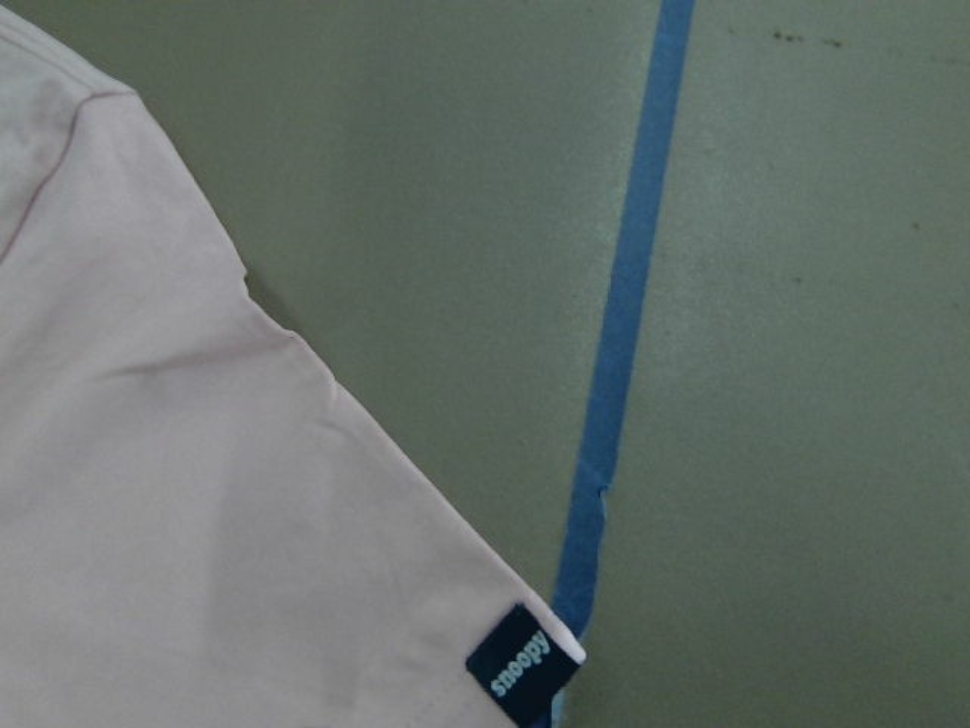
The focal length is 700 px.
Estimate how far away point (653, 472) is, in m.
0.18
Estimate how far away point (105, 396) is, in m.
0.19
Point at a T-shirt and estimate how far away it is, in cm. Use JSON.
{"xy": [228, 554], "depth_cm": 18.1}
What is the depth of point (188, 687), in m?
0.17
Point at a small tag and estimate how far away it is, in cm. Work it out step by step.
Location: (520, 666)
Edge pixels: (490, 635), (551, 696)
Apparent size = sqrt((551 - 490)**2 + (696 - 635)**2) = 86 px
Real size ~ 2.0 cm
Distance from the camera = focal length * real size / apparent size = 700 * 2.0 / 86 = 16.3 cm
